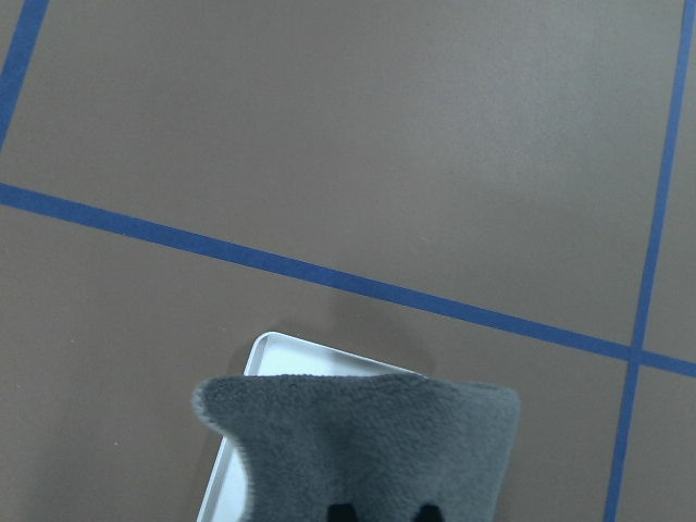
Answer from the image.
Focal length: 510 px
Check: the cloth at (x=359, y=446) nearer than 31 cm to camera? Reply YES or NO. YES.
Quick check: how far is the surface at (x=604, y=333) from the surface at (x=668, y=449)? ~9.8 cm.
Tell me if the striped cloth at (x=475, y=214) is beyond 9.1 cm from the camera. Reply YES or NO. Can't see any striped cloth.
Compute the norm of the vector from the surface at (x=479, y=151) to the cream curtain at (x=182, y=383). No cream curtain in this image.
